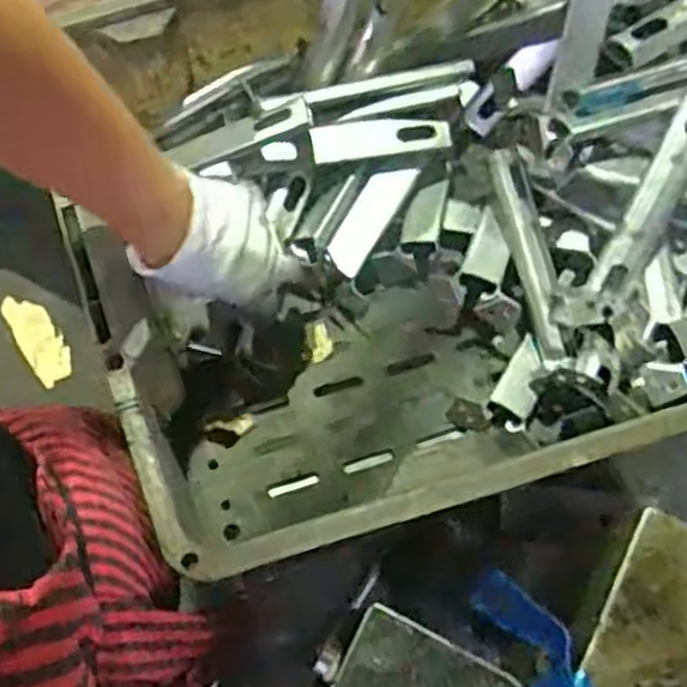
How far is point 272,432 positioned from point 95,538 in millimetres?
229

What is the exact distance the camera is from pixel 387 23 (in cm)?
65.5

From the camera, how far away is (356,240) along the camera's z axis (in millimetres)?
644

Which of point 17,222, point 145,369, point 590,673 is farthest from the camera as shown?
point 17,222

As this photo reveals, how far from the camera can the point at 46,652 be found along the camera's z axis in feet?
0.71

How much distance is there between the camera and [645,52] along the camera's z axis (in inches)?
24.35

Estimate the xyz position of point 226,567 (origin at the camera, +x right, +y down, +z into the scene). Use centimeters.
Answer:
(-6.4, 12.1, 44.8)

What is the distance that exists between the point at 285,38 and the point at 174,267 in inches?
10.14

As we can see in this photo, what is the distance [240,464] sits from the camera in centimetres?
60.2

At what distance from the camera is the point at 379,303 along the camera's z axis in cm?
66.2

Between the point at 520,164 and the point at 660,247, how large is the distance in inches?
4.49

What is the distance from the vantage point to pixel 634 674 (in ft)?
1.43

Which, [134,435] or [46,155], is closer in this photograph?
[46,155]

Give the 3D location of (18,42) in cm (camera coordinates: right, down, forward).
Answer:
(-12.9, -11.9, 32.4)

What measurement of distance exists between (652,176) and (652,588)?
290 mm

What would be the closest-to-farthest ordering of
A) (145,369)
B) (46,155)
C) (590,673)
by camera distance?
(46,155)
(590,673)
(145,369)

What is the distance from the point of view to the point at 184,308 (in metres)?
0.64

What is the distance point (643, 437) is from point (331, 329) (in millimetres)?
244

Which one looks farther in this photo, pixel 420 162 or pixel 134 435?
pixel 420 162

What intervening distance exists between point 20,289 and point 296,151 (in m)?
0.83

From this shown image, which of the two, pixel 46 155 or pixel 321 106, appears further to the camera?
pixel 321 106

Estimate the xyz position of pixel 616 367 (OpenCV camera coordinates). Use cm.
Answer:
(18.8, 1.7, 61.1)

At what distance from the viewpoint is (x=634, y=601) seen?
449 millimetres
